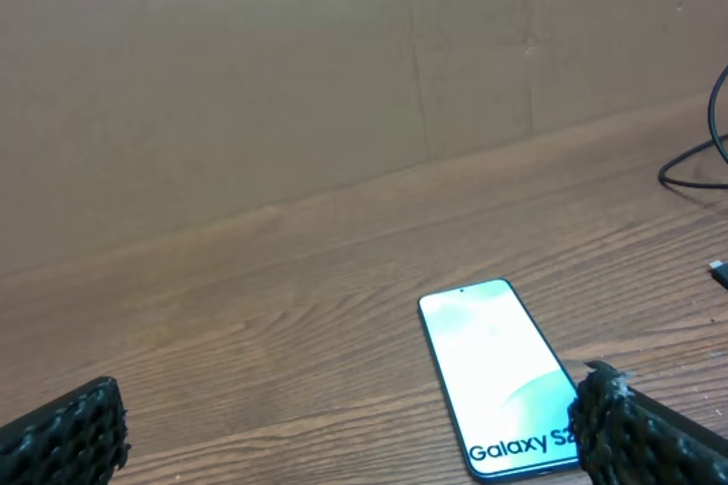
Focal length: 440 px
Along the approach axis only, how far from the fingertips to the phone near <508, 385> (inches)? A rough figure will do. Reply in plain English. For the fingertips to be even with the phone near <508, 385>, the arm must advance 5 in.
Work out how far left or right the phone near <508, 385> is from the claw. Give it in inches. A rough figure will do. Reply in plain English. Measured sideways from the fingers, the position of the phone near <508, 385> is 4 in to the right.
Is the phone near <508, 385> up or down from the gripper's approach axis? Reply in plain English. For pointing at the phone near <508, 385>, the required vertical shift in the gripper's own frame is down.
